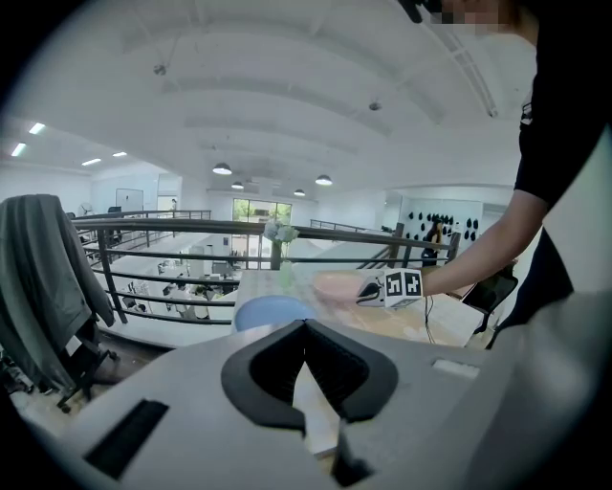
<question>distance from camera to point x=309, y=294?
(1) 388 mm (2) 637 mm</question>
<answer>(2)</answer>
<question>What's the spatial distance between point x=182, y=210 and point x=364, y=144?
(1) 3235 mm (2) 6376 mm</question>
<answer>(2)</answer>
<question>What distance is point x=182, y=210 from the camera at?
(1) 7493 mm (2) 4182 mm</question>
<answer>(2)</answer>
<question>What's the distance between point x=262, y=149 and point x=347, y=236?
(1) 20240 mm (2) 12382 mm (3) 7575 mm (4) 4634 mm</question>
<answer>(4)</answer>
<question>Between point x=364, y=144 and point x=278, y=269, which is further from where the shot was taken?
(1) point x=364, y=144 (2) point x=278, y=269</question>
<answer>(1)</answer>
